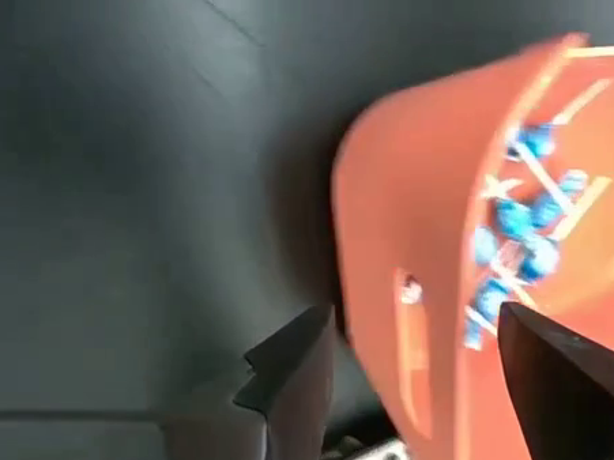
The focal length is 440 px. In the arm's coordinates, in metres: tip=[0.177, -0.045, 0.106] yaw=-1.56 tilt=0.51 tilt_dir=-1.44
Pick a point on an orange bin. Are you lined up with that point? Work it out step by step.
Orange bin: pixel (394, 217)
Spot straight below the gripper: (280, 226)
Offset right in the picture ≈ 0.014 m
Offset up in the picture ≈ 0.018 m
Picture right, in the arm's axes = (cos(yaw), sin(yaw)) = (cos(-1.56), sin(-1.56)) = (0.011, -1.000)
Picture up, in the arm's axes = (-sin(yaw), cos(yaw)) = (1.000, 0.011)
Move = offset right · picture right + offset up · picture up = 0.014 · (0.011, -1.000) + 0.018 · (1.000, 0.011) = (0.018, -0.014) m
Goal = tip + move = (0.177, -0.045) + (0.018, -0.014) = (0.195, -0.059) m
Length of the move = √(0.018² + (-0.014)²) = 0.023 m
Lined up (within 0.02 m)? 0.023 ≥ 0.02, so no
